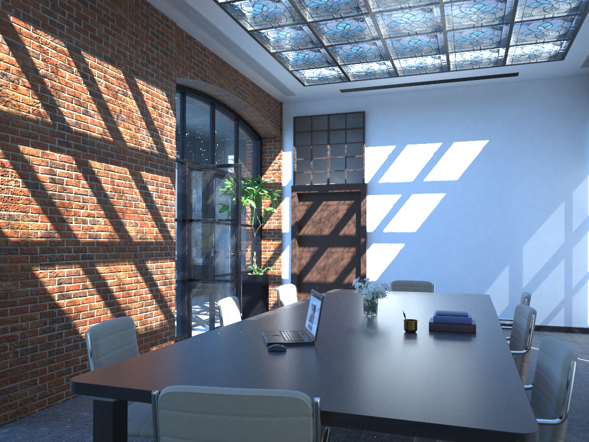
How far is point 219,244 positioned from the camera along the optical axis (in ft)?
23.1

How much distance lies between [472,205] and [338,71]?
3093 millimetres

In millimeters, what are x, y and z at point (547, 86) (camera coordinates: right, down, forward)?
(4011, -2448, 8067)

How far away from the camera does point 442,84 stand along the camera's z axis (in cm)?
841

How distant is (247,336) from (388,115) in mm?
6685

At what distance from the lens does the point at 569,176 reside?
7.97 metres

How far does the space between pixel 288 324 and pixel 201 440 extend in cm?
199

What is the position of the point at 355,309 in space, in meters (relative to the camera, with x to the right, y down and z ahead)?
(0.53, 0.59, 4.43)

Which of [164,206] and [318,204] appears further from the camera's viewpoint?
[318,204]

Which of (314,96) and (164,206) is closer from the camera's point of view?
(164,206)

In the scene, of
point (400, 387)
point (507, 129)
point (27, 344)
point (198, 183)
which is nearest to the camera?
point (400, 387)

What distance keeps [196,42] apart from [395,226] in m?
4.42

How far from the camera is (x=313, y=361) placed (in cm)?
248

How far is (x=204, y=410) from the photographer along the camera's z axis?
162 cm

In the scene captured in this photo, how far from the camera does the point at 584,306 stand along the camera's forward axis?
789 centimetres

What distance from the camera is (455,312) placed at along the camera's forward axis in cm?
340

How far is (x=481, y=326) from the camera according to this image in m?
3.57

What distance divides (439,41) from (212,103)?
3.43 metres

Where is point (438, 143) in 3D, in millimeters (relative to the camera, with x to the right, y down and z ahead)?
(2426, -1652, 8616)

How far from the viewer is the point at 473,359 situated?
99.4 inches

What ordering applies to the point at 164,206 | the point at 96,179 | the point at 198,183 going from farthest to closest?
the point at 198,183
the point at 164,206
the point at 96,179

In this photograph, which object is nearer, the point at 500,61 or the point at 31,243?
the point at 31,243

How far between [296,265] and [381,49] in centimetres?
408
